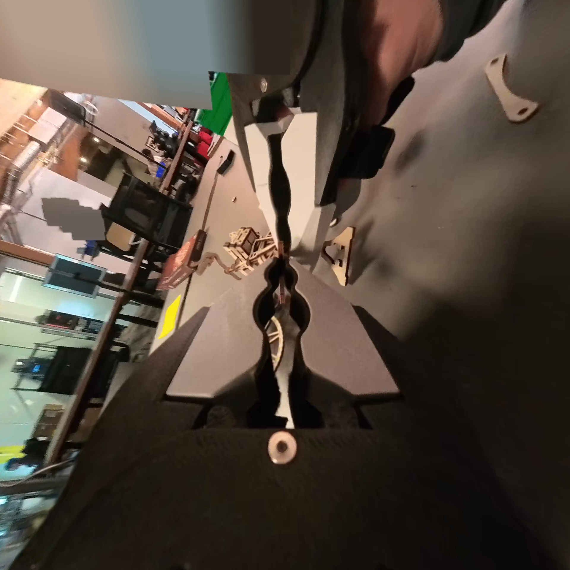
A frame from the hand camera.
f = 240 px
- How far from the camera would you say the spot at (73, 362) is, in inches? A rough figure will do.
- Approximately 97 in.
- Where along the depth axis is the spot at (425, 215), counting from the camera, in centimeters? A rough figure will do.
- Approximately 14 cm.
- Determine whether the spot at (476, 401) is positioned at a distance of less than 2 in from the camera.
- No.
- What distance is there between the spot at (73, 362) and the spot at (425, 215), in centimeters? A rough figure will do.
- Approximately 334 cm.
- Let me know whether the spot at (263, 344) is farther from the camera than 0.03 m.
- Yes.
